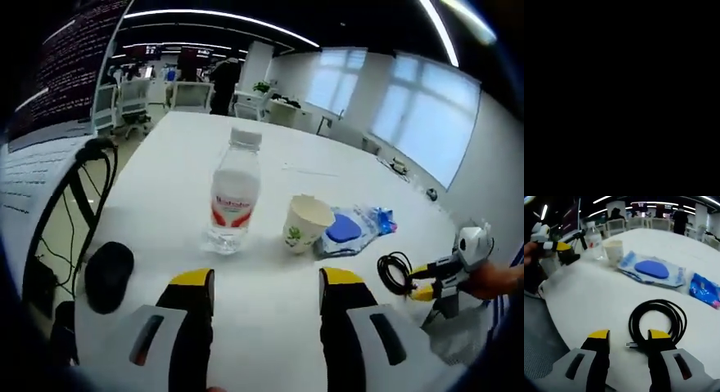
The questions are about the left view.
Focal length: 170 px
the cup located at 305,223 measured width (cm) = 8
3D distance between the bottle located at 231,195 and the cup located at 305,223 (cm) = 11
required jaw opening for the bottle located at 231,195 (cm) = 5
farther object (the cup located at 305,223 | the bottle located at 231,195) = cup
